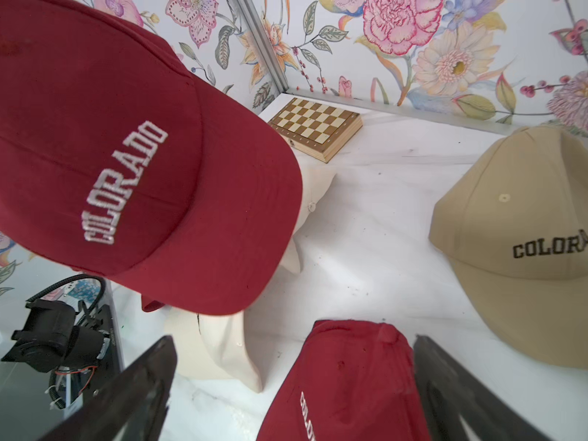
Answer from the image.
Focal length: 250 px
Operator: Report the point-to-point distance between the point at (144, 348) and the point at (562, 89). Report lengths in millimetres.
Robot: 780
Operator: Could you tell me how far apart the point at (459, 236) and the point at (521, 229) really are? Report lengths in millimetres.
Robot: 57
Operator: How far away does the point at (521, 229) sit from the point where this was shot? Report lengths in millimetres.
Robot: 250
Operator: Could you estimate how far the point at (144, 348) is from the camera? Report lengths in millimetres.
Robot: 466
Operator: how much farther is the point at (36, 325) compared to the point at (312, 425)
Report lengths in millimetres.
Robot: 180
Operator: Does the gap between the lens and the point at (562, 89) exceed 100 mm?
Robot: Yes
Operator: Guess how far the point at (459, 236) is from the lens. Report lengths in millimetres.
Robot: 295
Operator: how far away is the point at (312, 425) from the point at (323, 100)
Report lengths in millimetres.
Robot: 685
